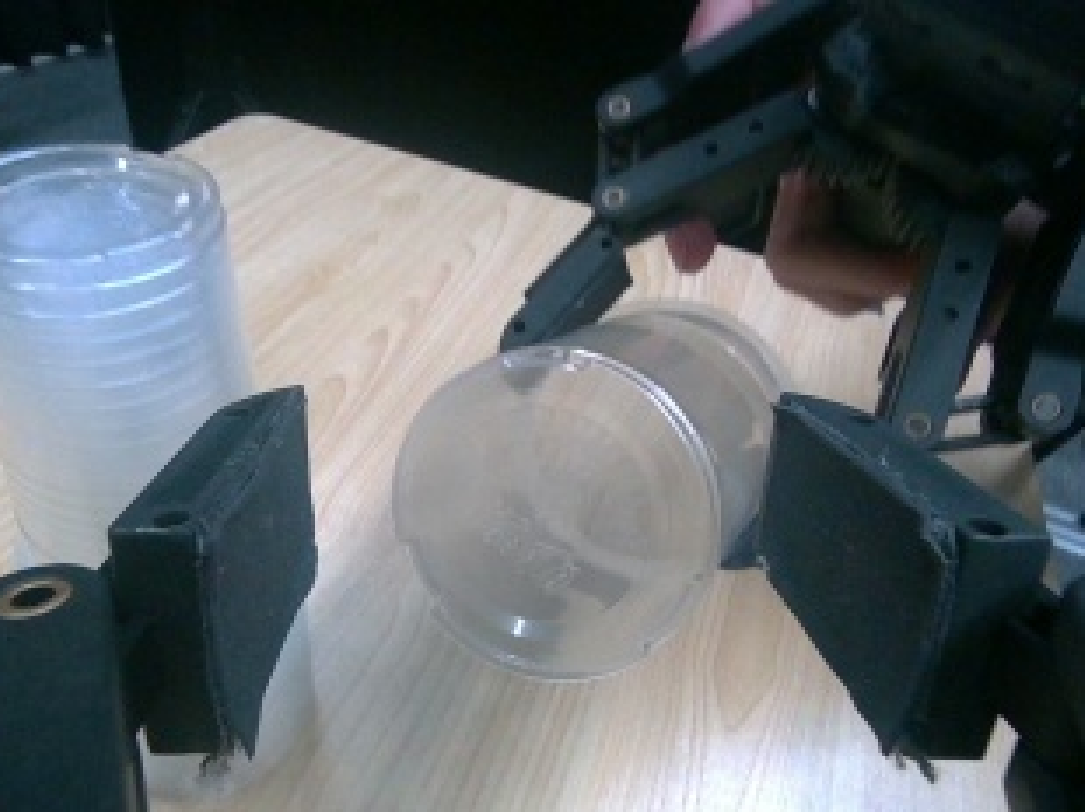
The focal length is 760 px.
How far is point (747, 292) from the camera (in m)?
0.505
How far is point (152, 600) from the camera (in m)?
0.070
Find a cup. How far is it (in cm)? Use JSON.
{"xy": [586, 456], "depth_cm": 11.0}
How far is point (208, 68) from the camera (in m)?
1.395
